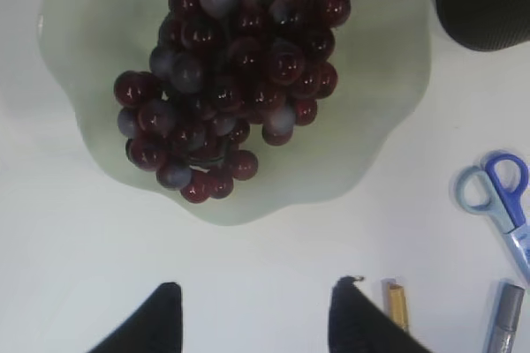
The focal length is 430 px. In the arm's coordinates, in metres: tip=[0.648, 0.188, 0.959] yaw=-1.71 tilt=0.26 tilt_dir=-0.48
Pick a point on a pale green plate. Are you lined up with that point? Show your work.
Pale green plate: at (363, 133)
Going straight down, the gripper lands at: (231, 213)
Offset right in the picture ≈ 0.079 m
Offset up in the picture ≈ 0.053 m
Picture right, in the arm's axes = (cos(yaw), sin(yaw)) = (cos(-1.71), sin(-1.71)) = (-0.139, -0.990)
Picture up, in the arm's axes = (-sin(yaw), cos(yaw)) = (0.990, -0.139)
Move = offset right × picture right + offset up × picture up = 0.079 × (-0.139, -0.990) + 0.053 × (0.990, -0.139) = (0.041, -0.086) m
Target = tip + move = (0.648, 0.188) + (0.041, -0.086) = (0.689, 0.102) m
Distance to move = √(0.041² + (-0.086)²) = 0.095 m
Lined up (within 0.02 m)? 0.095 ≥ 0.02, so no
